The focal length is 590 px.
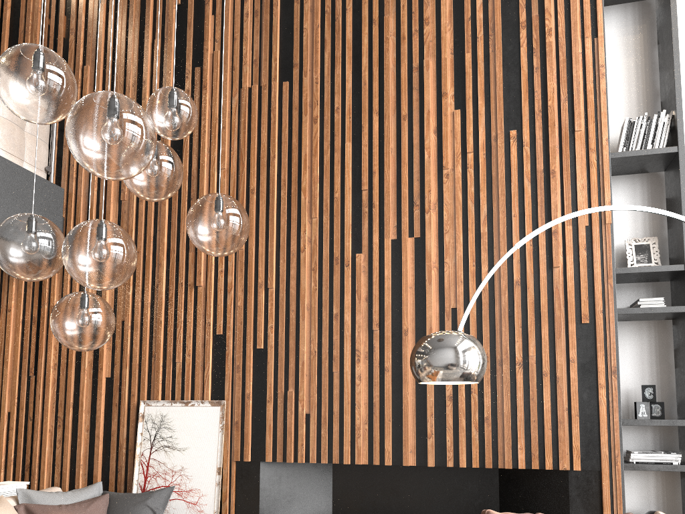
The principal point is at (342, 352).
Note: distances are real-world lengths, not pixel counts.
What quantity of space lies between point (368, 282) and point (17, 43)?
402cm

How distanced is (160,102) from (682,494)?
403 cm

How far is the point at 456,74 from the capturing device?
13.9 feet

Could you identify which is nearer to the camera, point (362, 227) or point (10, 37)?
point (362, 227)

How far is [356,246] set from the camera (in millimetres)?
4304

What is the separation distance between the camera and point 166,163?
2256 mm

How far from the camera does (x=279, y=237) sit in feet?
14.6

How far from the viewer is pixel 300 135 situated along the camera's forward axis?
4.50m

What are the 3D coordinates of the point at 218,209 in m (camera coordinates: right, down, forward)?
(-0.45, -0.52, 2.14)

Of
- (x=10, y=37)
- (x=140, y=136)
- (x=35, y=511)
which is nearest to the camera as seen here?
(x=140, y=136)

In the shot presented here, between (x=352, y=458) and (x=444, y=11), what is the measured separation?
3.31m

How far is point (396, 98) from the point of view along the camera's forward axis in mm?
4340

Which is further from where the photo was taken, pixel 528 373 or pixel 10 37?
pixel 10 37

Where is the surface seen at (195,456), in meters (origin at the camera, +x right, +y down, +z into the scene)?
(-1.10, 0.78, 4.37)

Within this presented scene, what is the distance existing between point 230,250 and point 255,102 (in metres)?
2.88

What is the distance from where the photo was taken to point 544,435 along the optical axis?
3.85 metres

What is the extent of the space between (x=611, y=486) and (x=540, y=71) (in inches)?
112

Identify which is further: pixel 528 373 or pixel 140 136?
pixel 528 373

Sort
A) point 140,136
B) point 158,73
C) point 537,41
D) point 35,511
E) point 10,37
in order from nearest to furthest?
point 140,136 → point 35,511 → point 537,41 → point 158,73 → point 10,37

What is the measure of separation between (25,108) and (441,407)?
9.97 feet

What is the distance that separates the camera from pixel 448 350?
7.60 feet

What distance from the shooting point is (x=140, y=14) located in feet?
16.4

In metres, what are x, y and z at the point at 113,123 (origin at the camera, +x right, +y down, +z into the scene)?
(-0.60, -0.60, 1.54)
